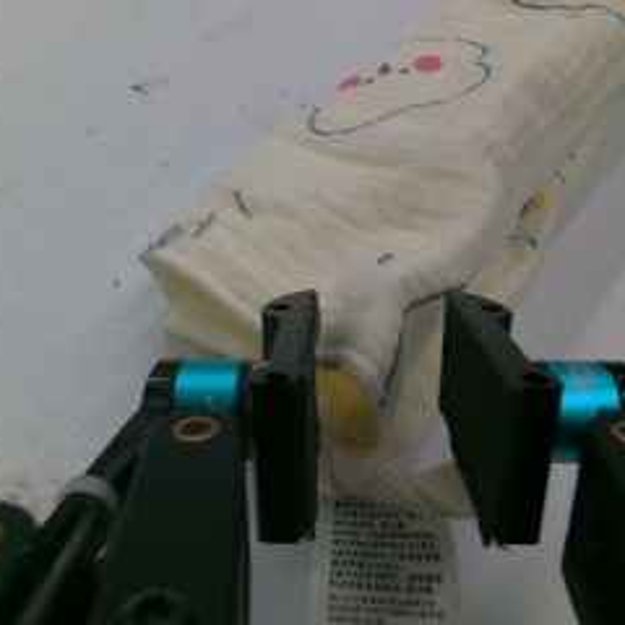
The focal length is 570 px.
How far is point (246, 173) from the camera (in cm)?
14.0
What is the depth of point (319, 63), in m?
0.217
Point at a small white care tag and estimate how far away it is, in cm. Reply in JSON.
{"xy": [384, 579], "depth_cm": 11.4}
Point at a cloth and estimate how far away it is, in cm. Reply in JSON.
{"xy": [389, 207], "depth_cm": 12.5}
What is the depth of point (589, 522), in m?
0.069
